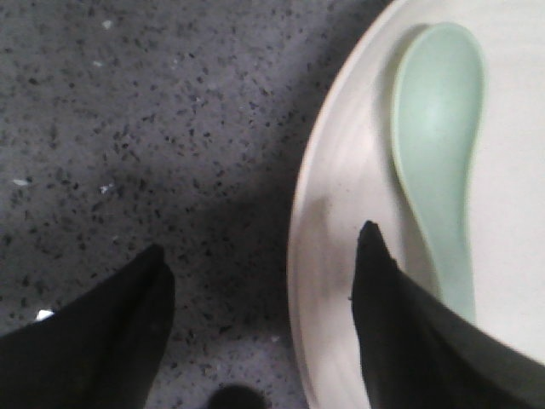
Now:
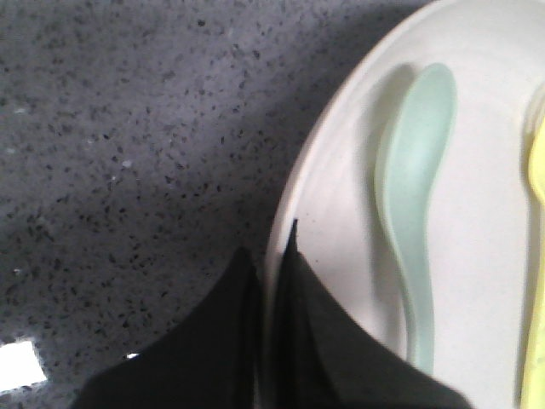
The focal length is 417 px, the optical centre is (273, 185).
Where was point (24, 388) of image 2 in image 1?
hidden
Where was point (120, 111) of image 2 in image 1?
[207, 29]
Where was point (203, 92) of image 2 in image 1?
[291, 14]
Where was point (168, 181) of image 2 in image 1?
[252, 108]
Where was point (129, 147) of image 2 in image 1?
[215, 69]
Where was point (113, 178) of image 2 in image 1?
[198, 101]
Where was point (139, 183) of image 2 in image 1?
[223, 108]
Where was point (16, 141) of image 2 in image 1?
[104, 54]
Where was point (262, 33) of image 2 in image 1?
out of view
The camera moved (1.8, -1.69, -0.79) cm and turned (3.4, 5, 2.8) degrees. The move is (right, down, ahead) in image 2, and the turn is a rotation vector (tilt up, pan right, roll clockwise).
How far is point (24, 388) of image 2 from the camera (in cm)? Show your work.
Match in image 1: hidden, so can't triangulate
Depth by eye ≈ 14.2 cm
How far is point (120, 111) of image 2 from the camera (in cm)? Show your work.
Match in image 1: (207, 29)
Lens distortion: small
With the camera's turn undone = (207, 29) rotated by (-3.4, -5, -2.8) degrees = (164, 58)
Shift in y = 58 - 111 = -53 px
Pixels from centre = 58 - 185 = -127 px
Depth = (focal length * move down - pixels from centre * move ahead) / shift = (417 * (-1.69) - (-127) * (-0.79)) / (-53) = (-704.73 - 100.33) / (-53) = -805.06 / (-53) = 15.2 cm
